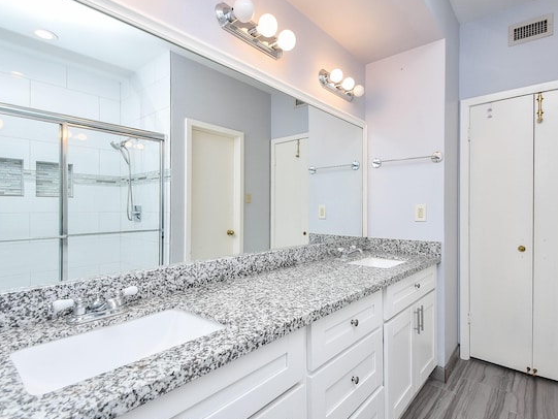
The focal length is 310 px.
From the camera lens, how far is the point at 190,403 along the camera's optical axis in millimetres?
674

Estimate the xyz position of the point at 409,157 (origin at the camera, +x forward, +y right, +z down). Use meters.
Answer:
(2.21, 0.96, -0.38)

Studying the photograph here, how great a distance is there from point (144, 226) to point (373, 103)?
1.97m

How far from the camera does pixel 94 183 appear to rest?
104cm

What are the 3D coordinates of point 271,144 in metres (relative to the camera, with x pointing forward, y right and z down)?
(1.65, -0.04, -0.35)

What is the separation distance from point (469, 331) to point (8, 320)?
107 inches

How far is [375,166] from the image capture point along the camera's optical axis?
2.38m

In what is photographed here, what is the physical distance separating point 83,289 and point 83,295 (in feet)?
0.06

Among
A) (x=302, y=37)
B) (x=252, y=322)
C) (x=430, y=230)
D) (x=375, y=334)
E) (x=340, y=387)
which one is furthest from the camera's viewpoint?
(x=430, y=230)

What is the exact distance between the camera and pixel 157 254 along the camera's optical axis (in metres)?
1.19

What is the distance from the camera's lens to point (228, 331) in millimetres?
818

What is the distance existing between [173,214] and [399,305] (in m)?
1.20

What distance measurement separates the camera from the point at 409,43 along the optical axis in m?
2.12

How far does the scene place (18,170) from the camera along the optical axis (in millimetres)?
900

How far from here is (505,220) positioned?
216 cm

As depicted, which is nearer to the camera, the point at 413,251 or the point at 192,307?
the point at 192,307

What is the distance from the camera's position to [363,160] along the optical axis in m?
2.41

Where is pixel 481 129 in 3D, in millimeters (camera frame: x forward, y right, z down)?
(2268, 1537, -607)

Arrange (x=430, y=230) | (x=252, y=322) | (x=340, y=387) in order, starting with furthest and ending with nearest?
1. (x=430, y=230)
2. (x=340, y=387)
3. (x=252, y=322)

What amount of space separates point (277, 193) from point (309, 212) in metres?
0.31

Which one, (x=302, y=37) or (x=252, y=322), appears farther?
(x=302, y=37)

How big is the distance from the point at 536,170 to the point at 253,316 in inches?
88.1

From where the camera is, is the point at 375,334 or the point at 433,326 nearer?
the point at 375,334
